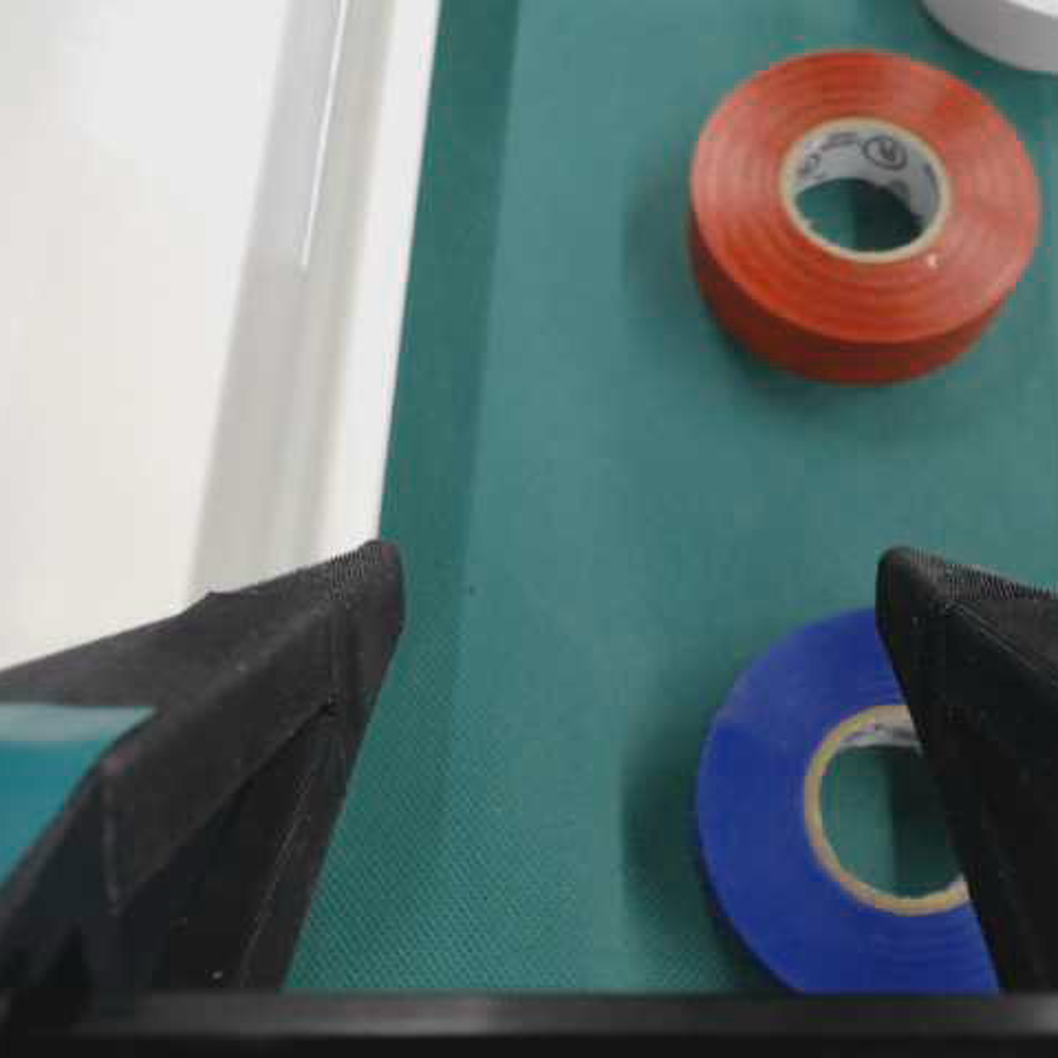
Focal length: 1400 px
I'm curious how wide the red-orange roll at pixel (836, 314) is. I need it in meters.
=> 0.074
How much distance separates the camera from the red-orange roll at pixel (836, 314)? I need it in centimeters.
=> 28.5
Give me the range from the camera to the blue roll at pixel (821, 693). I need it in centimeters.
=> 25.5
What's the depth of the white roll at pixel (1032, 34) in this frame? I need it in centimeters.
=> 32.4
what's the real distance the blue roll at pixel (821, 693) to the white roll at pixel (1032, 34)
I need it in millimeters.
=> 171
